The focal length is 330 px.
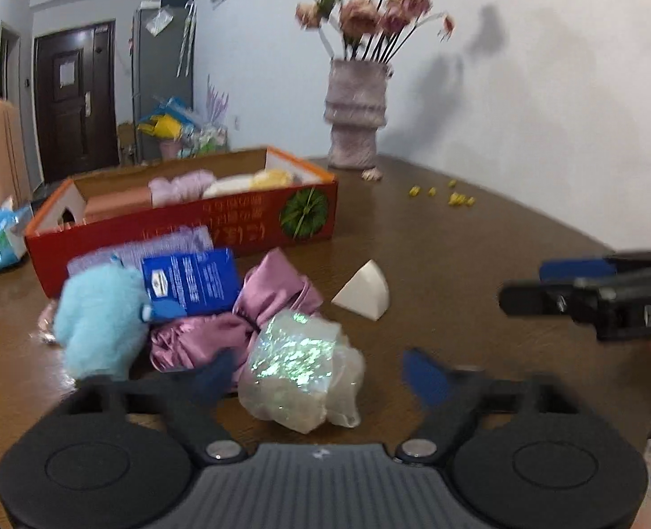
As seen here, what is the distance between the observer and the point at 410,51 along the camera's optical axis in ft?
2.341

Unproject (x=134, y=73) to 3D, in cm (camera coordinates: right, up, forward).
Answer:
(-163.9, 165.2, 218.1)

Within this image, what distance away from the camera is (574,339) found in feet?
0.782

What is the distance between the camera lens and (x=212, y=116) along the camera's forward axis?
2180 mm

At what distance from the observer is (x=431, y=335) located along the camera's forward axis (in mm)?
245

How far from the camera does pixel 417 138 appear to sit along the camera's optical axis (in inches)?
31.18

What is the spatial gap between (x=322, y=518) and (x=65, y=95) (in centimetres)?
495.9

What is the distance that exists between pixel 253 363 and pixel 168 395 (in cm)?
7.7

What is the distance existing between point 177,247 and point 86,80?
4696 mm

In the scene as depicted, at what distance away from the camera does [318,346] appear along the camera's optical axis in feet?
0.513

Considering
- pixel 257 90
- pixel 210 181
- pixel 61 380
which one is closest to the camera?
pixel 61 380

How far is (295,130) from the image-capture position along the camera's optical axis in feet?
4.277

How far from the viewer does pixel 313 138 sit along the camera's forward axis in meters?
1.209

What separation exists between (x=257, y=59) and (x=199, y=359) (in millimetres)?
1698

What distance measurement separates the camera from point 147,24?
6.535ft

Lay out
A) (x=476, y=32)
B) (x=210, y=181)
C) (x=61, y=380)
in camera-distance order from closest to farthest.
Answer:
(x=61, y=380) < (x=210, y=181) < (x=476, y=32)

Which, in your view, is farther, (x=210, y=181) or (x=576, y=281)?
(x=210, y=181)

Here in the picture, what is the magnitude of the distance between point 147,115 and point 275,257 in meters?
2.981

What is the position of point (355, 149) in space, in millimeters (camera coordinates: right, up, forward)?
(63, 241, 671)

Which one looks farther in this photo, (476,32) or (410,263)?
(476,32)

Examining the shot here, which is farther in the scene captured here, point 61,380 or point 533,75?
point 533,75

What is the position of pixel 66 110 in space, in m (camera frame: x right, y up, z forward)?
(-3.366, 2.031, 3.022)

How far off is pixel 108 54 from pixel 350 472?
16.222 ft
